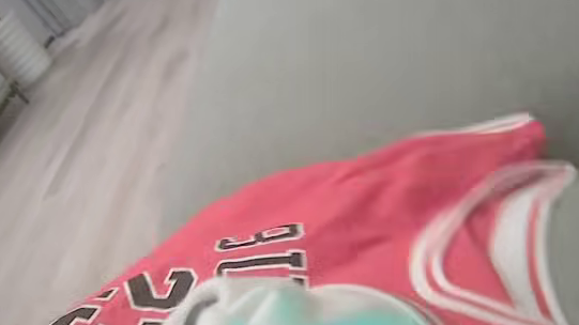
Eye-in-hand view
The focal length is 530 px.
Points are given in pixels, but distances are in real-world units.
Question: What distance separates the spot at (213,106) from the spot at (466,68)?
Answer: About 24.3 centimeters.

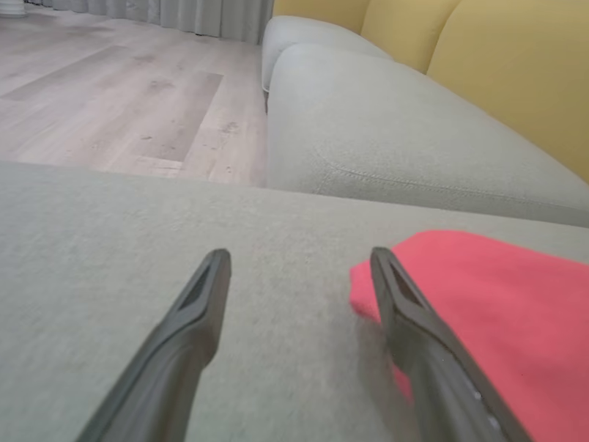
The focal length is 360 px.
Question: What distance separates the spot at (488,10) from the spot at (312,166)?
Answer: About 102.1 centimeters.

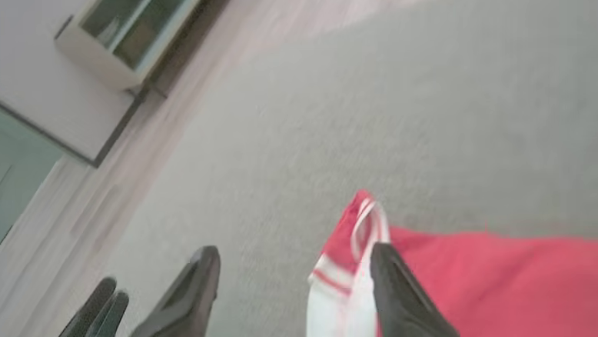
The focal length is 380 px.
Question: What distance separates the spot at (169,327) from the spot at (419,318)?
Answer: About 5.2 centimeters.

